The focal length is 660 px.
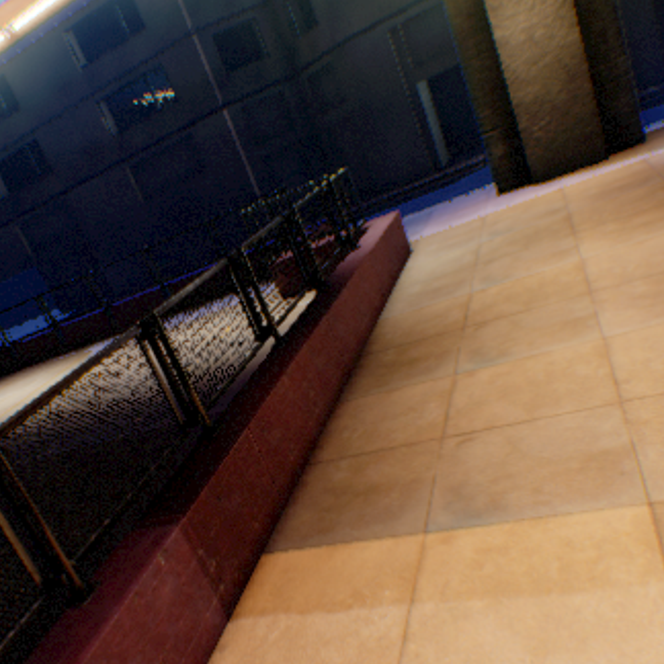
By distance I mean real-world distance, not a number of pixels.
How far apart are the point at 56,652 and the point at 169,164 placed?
28877 millimetres

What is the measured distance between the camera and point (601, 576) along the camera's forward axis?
416 cm

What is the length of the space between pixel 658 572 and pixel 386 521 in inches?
80.6

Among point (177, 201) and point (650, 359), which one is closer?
point (650, 359)

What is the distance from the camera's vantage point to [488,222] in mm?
14770

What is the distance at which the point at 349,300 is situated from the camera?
32.8 ft

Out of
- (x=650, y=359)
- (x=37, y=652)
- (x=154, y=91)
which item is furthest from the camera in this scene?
(x=154, y=91)

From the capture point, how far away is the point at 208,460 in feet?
18.3

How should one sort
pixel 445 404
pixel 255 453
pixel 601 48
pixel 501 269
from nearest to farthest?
pixel 255 453, pixel 445 404, pixel 501 269, pixel 601 48

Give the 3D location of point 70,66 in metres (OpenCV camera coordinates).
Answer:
(-11.71, -11.60, 29.31)

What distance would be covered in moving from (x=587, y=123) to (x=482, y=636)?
45.6 feet

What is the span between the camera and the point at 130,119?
3039 cm

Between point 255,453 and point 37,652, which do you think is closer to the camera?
point 37,652

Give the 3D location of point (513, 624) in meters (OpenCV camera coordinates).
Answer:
(1.08, 1.79, 4.00)

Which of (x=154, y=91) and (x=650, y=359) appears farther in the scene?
(x=154, y=91)

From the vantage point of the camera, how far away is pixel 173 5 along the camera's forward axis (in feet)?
90.5

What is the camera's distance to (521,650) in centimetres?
379

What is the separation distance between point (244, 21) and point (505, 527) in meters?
28.3

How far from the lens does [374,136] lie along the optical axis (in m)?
27.8

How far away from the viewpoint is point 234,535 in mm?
5315

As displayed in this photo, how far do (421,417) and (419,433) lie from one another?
1.22 feet

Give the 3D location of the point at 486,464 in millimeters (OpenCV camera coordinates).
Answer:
(1292, 1172, 5825)

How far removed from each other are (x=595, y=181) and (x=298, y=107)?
18.5 m
